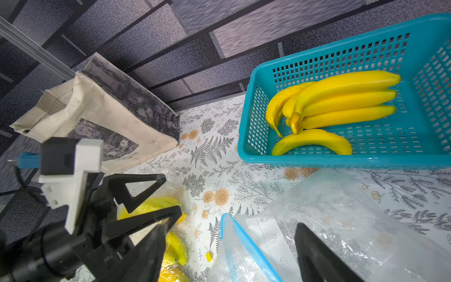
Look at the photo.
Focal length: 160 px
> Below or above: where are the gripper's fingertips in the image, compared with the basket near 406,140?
The gripper's fingertips appear below the basket near 406,140 in the image.
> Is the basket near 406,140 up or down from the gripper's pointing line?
Shift down.
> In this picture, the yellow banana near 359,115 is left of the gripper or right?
Pretty sure it's right.
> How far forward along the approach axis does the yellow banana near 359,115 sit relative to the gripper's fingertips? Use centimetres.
24.0 centimetres forward.
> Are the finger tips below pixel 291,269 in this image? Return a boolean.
False.
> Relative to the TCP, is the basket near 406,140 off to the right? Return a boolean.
True
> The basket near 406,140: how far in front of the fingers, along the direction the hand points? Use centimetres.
The basket near 406,140: 19.9 centimetres.
